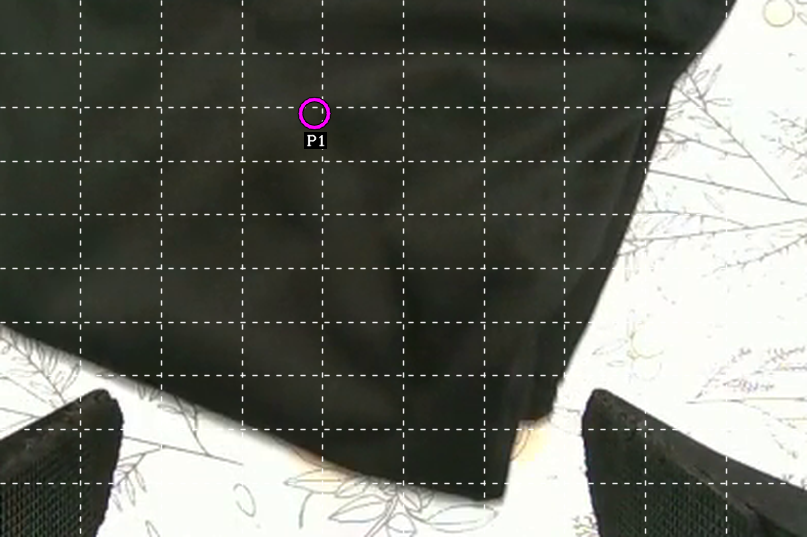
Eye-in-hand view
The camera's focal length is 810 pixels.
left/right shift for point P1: left by 0.4 inches
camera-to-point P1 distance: 8.9 inches
